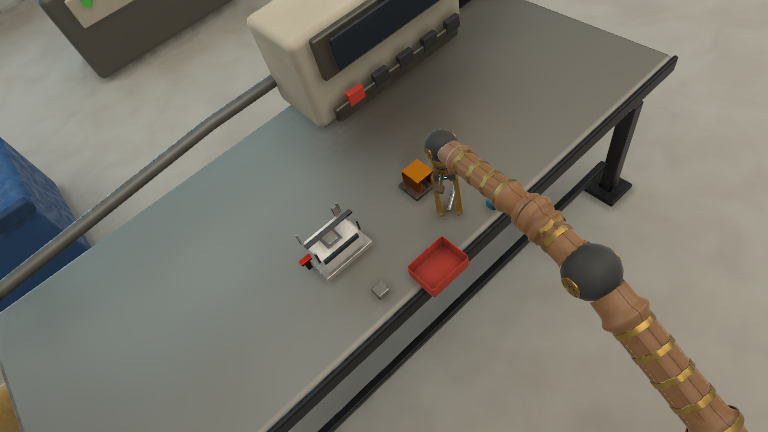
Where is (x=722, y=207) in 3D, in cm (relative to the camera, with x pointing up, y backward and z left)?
(4.2, -240.5, -168.1)

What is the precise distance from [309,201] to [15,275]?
42.62 inches

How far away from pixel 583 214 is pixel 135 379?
2.149 m

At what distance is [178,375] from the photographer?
151.7cm

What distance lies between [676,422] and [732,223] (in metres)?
1.036

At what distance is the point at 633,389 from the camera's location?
2021 mm

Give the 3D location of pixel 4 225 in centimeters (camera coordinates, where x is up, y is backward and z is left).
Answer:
(-4.8, -246.3, 193.0)

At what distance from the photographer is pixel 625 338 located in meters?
1.001

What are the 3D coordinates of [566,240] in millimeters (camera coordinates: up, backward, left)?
(-54, -1060, -399)

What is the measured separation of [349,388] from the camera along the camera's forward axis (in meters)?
2.249

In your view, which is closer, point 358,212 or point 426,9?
point 358,212

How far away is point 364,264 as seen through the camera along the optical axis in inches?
63.66

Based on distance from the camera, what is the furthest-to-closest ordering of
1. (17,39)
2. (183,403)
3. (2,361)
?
(17,39)
(2,361)
(183,403)

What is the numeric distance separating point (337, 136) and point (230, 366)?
3.191ft

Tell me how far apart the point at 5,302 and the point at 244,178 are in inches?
72.74

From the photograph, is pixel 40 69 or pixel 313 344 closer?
pixel 313 344

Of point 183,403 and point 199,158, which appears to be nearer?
point 183,403

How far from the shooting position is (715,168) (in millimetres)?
2537

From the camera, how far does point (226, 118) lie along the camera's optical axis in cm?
200.5

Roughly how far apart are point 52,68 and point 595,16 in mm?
4625

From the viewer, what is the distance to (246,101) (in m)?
2.025

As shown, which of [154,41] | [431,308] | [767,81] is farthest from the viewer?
[154,41]

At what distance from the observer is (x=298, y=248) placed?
170.6 cm
